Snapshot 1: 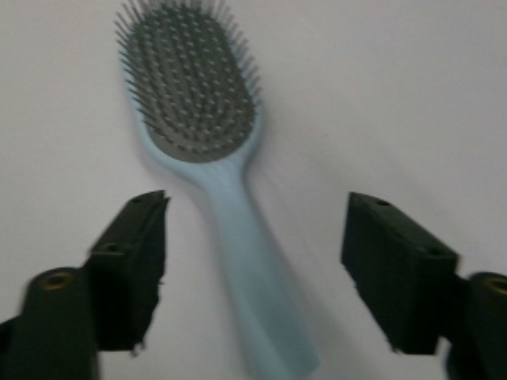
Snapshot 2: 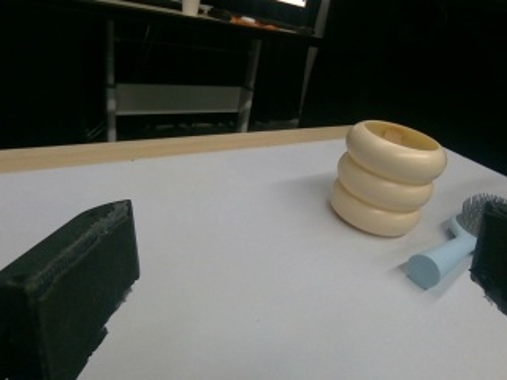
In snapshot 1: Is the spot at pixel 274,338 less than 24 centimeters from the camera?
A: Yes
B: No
A
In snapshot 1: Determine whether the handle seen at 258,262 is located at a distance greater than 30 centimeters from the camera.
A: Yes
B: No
B
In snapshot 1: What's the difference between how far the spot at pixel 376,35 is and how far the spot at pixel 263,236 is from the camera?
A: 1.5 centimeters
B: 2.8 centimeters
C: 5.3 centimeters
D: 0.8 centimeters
C
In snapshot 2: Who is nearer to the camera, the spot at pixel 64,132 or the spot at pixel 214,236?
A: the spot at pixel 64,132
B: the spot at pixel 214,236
B
